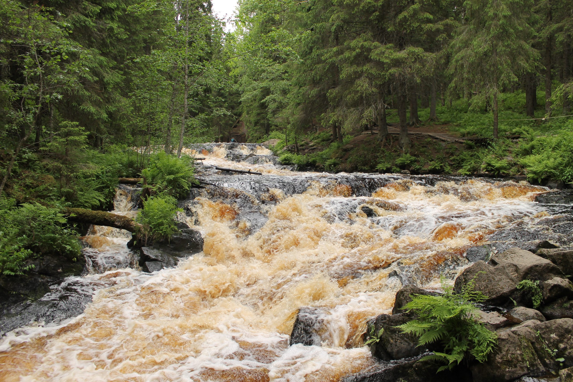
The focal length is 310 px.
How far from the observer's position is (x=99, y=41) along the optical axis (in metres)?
13.6

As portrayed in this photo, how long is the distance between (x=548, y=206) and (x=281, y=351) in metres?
9.34

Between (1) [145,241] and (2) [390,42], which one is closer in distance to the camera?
(1) [145,241]

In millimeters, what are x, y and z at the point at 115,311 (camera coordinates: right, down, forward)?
(-2988, 2112, 5465)

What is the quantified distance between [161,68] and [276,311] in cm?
1101

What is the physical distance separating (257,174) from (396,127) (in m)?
11.3

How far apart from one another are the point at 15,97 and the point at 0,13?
207 cm

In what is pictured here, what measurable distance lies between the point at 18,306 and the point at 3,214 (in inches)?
74.3

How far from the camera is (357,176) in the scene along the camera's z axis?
14695 millimetres

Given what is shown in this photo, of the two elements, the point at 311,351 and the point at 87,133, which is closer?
the point at 311,351

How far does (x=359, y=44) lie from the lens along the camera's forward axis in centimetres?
1526

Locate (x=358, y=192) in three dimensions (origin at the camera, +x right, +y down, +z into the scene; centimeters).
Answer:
(288, 7, 1253)

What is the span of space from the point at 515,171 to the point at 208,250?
12.8m

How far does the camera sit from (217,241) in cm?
856

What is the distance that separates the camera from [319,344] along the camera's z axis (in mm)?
4520

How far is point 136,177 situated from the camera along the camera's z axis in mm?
12047

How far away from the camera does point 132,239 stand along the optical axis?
7980 mm

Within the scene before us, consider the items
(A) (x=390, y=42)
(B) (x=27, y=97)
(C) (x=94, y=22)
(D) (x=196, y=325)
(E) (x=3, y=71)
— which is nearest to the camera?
(D) (x=196, y=325)

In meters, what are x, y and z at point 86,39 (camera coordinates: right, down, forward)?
(-8.15, -6.20, 12.75)

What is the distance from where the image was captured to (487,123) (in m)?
18.7

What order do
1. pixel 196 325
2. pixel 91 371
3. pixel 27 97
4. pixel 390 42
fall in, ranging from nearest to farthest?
pixel 91 371 → pixel 196 325 → pixel 27 97 → pixel 390 42

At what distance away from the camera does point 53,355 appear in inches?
170

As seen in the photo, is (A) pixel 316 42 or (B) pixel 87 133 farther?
(A) pixel 316 42
